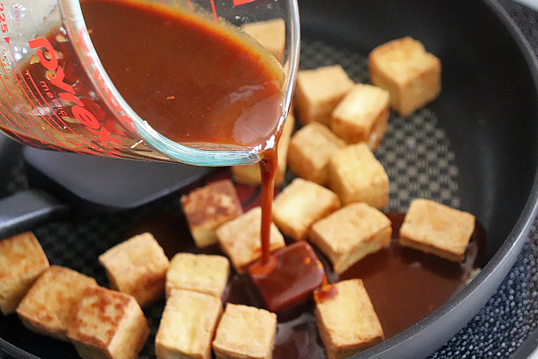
Query: From the image, estimate how long the fried tofu cube @ (351, 234) really is. Give it in centimetres. Answer in a sentence.
Result: Measured end to end, the fried tofu cube @ (351, 234) is approximately 2.8 cm.
Query: Would the fried tofu cube @ (351, 234) go between two walls 0.87 cm apart?
Result: no
Query: Measure the straight-line distance from the red pyrex logo @ (66, 88) to the fried tofu cube @ (351, 234). Give it in centimetres. Answer in a sentence.
Result: A string stretched from the red pyrex logo @ (66, 88) to the fried tofu cube @ (351, 234) would measure 12.5 cm.
Query: How far is the fried tofu cube @ (351, 234) from me, looking through this camera (centimetres)? Answer in a sentence.
Result: The fried tofu cube @ (351, 234) is at a depth of 30.2 cm.
Query: What depth does the camera see the red pyrex logo @ (66, 88) at (centimetres)? Answer in a sentence.
Result: The red pyrex logo @ (66, 88) lies at roughly 21.8 cm from the camera.
